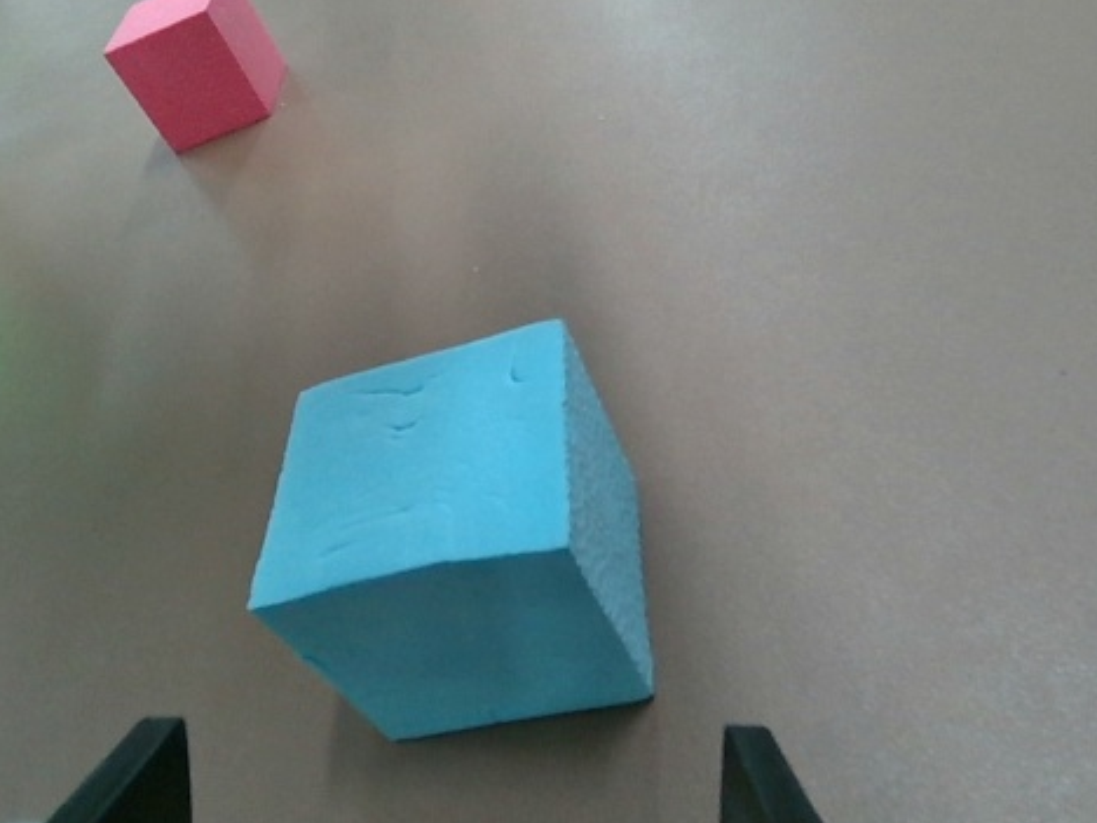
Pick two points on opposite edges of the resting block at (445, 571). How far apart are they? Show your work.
True size ≈ 8.0 cm
Edge pixels: (411, 359), (471, 724)
Size in pixels = √((471 - 411)² + (724 - 359)²) = 370 px
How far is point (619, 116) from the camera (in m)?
0.350
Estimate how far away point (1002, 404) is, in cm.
20.9
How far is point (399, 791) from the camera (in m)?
0.198
